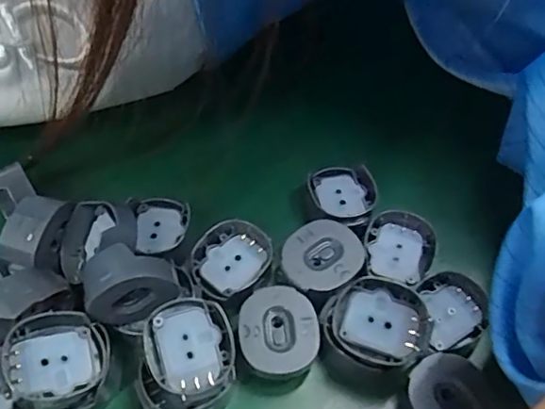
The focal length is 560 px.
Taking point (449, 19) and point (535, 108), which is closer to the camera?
point (535, 108)

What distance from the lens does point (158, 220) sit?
7.91 inches

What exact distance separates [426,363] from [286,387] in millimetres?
44

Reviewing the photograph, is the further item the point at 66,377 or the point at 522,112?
the point at 522,112

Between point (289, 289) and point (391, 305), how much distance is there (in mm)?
33

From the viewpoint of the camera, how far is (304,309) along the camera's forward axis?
6.90 inches

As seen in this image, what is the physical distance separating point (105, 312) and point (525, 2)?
0.162 m

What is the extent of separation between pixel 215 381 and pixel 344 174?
0.307 ft

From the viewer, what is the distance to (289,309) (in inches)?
6.91

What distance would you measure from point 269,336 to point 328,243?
39 mm

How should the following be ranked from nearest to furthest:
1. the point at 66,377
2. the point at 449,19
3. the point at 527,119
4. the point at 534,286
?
the point at 534,286 < the point at 66,377 < the point at 527,119 < the point at 449,19

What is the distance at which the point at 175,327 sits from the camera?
164 mm

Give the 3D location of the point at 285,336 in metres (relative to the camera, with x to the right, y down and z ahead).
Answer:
(0.004, 0.041, 0.171)

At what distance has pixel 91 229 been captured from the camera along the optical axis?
18.8cm

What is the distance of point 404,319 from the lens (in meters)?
0.168

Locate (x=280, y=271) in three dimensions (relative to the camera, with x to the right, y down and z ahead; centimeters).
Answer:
(0.3, 2.2, 18.3)

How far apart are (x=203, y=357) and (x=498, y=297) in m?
0.084

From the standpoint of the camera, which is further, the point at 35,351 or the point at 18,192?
the point at 18,192

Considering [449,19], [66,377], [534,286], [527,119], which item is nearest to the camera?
[534,286]

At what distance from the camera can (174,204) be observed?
203 millimetres

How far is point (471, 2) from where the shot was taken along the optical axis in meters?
0.188

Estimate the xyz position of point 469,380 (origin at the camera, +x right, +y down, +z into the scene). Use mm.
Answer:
(58, 52, 164)

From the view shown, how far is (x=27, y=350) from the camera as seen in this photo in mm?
158
